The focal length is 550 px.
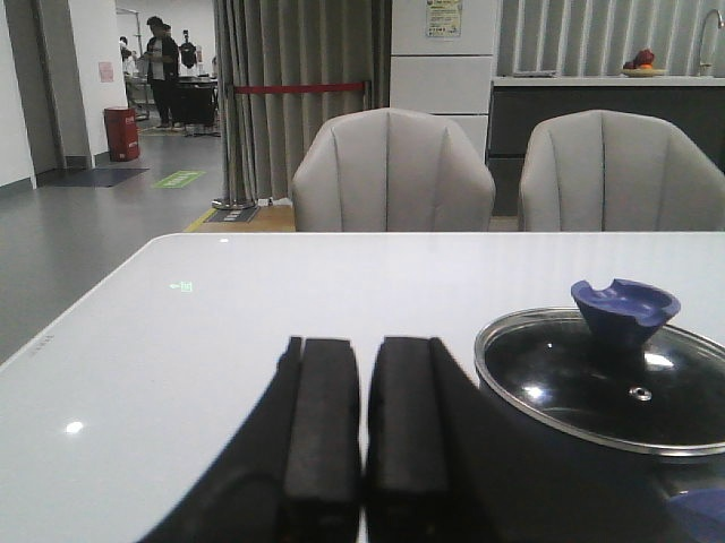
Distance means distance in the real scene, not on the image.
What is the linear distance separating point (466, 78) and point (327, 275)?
2508mm

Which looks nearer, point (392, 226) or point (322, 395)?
point (322, 395)

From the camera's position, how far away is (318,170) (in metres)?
1.30

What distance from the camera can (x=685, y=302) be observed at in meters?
0.66

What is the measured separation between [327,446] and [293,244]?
797 mm

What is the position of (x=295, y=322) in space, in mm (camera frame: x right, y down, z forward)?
(-76, 85, 613)

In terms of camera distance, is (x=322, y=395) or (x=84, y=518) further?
(x=84, y=518)

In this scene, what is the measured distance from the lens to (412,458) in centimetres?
8.3

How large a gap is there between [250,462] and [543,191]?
1287 mm

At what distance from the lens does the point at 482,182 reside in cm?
128.2

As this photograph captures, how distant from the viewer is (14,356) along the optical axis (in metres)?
0.54

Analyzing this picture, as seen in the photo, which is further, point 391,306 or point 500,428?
point 391,306

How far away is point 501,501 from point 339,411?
1.22 inches

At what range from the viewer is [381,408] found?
9.3 centimetres

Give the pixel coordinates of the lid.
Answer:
(607, 385)

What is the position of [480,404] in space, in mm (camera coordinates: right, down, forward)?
(19, 25, 90)

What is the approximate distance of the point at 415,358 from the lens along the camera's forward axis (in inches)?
4.15

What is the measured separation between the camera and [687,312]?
0.64 metres
